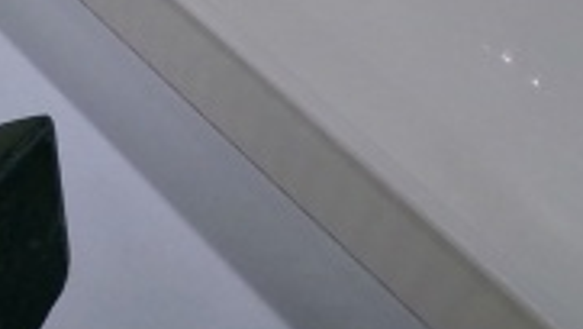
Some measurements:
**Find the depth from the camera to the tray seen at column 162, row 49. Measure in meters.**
0.170 m

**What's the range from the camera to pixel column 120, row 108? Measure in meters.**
0.179 m

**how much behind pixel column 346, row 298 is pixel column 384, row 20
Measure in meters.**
0.046 m

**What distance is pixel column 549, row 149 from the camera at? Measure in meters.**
0.186 m

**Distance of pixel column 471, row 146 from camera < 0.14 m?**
No

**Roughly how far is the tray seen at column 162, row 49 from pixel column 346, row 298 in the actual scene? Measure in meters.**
0.073 m

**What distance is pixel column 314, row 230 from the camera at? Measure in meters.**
0.167 m

